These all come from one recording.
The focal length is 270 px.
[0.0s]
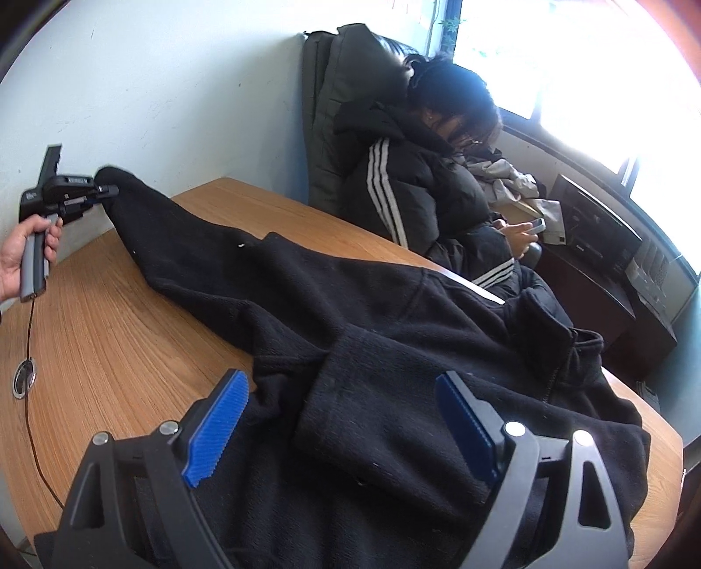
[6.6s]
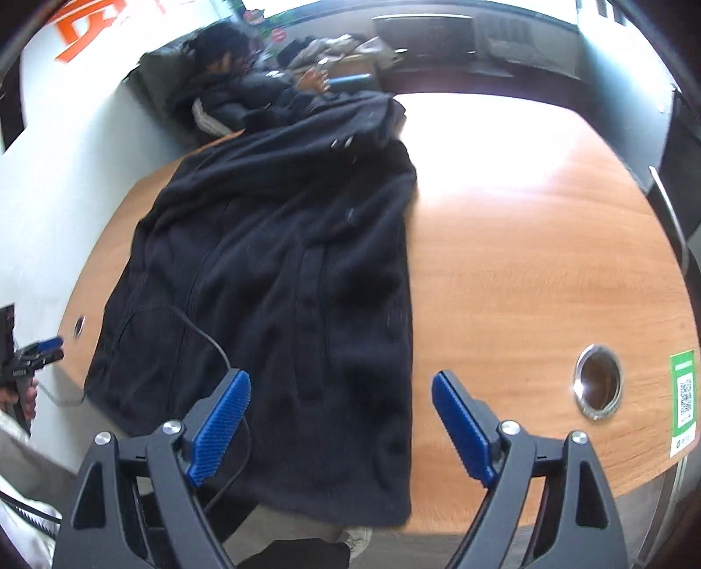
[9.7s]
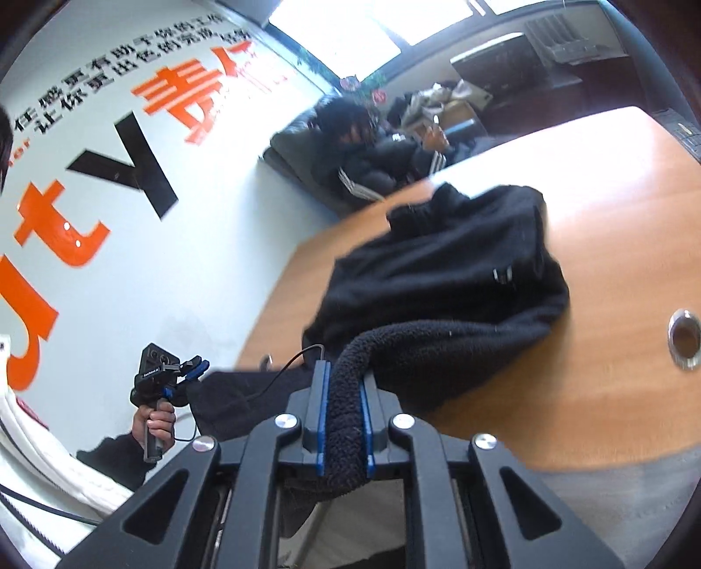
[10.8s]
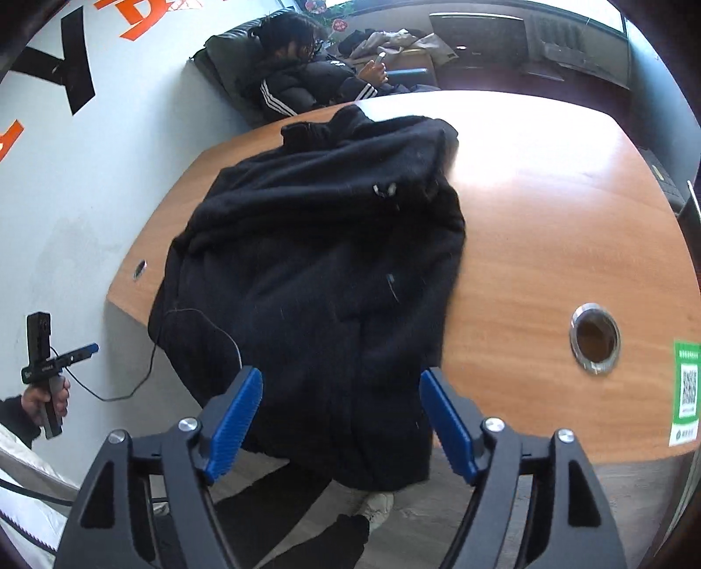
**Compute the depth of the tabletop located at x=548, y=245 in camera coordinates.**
9.1 in

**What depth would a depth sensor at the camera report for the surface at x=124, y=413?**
26.9 in

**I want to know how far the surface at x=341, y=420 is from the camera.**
9.3 in

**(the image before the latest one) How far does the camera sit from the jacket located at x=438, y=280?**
14.6 in

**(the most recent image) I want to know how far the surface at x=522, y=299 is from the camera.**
8.8 in

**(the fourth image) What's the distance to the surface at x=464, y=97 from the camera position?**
16.7 in

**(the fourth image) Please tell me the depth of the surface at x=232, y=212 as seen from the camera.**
15.5 in

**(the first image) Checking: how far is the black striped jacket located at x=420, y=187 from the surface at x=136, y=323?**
18.8 in

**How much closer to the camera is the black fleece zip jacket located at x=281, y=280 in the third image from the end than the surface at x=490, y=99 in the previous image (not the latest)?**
26.6 in

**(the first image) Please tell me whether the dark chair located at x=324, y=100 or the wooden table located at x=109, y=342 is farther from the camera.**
The dark chair

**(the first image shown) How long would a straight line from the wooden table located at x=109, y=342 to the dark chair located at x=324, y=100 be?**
23.9 in

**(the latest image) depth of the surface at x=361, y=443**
8.9 in

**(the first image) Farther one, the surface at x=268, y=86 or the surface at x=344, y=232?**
The surface at x=268, y=86

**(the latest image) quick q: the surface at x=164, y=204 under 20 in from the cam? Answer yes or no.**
No

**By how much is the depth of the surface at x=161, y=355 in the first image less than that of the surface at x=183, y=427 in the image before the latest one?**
20.4 in

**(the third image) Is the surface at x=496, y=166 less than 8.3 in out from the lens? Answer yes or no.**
No

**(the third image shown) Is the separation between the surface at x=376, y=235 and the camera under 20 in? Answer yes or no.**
No

